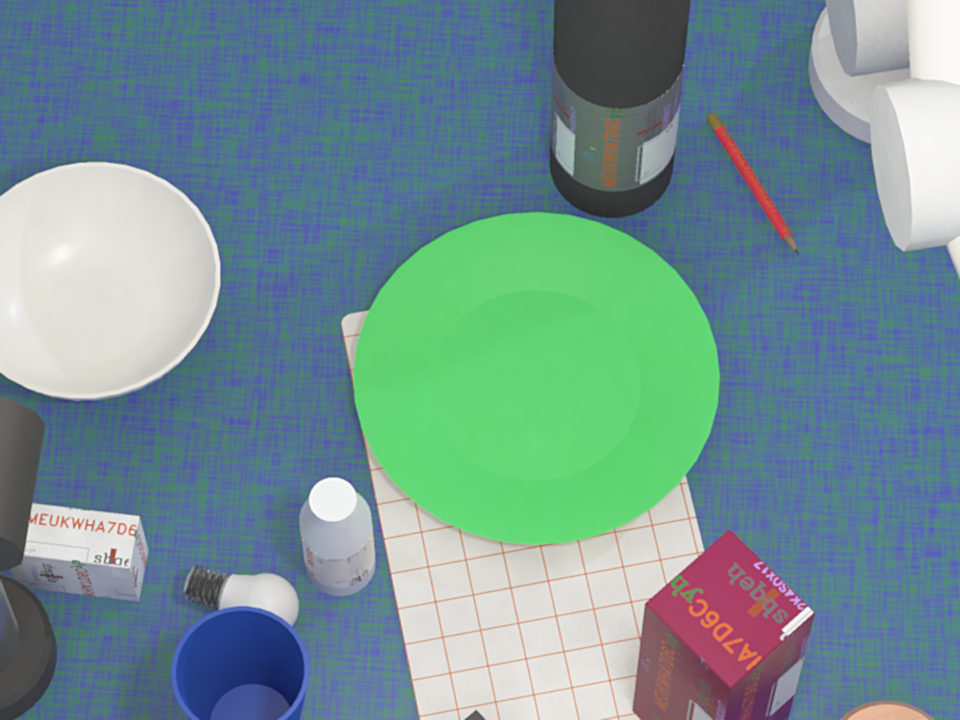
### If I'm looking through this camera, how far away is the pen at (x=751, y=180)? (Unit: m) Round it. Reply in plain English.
It's 2.3 m away.

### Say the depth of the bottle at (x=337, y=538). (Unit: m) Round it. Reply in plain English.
About 2.1 m.

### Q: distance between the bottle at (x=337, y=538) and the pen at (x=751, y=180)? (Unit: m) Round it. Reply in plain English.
The distance is about 0.4 m.

